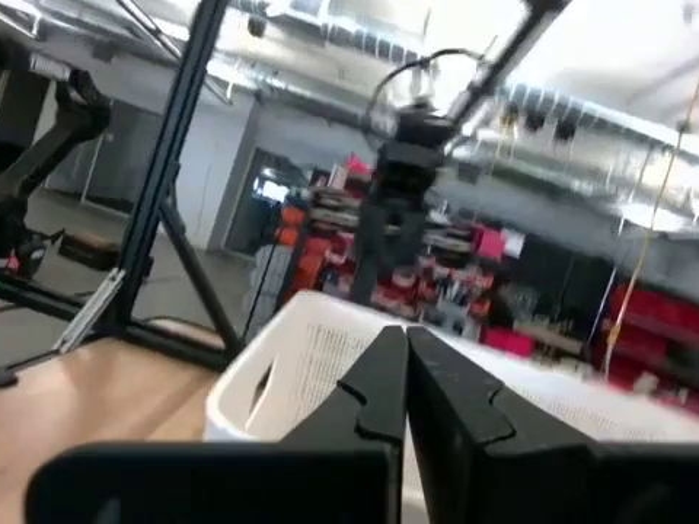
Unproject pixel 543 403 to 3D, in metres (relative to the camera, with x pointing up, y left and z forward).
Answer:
(-0.129, -0.176, 0.422)

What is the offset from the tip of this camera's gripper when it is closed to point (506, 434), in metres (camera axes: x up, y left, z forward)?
(-0.003, -0.008, -0.050)

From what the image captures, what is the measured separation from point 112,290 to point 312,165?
172.53 inches

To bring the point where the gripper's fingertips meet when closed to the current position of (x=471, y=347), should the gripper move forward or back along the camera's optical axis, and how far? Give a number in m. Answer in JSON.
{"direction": "forward", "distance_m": 0.320}

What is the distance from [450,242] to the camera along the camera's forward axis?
0.496 metres

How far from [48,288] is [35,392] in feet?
1.145

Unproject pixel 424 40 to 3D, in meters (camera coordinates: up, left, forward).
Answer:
(1.652, -0.558, 3.496)

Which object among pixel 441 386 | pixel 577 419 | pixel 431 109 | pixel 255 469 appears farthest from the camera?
pixel 431 109

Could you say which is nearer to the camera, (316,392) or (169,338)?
(316,392)

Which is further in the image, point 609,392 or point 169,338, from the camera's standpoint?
point 169,338

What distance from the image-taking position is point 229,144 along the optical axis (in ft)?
16.339

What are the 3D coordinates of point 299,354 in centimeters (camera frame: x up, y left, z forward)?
(-8.2, 4.5, 41.9)

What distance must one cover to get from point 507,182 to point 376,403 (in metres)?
4.781

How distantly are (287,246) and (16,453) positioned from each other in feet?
7.767

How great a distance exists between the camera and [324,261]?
103.90 inches

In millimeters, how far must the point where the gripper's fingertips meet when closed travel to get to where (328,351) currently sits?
319

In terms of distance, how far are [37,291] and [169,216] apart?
27.8cm

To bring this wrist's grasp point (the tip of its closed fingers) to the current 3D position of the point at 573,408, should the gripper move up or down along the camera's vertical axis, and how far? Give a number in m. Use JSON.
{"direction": "down", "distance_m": 0.113}

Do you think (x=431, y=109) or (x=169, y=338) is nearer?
(x=431, y=109)

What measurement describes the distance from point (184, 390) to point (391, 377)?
63.6 cm

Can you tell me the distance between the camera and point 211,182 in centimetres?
499.3

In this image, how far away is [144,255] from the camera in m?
0.749

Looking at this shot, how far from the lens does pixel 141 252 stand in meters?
0.746

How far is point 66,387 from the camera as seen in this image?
0.554 m

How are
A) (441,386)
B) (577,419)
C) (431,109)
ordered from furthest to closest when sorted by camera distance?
(431,109) > (577,419) > (441,386)

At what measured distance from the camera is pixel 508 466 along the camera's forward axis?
0.163 ft

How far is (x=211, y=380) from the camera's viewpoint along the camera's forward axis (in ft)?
2.327
